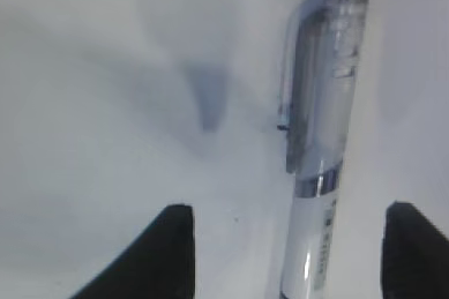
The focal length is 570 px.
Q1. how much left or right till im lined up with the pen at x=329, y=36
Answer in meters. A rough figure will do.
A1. right by 0.01 m

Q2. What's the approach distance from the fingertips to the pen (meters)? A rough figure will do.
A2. around 0.03 m

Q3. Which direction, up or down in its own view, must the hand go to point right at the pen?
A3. up

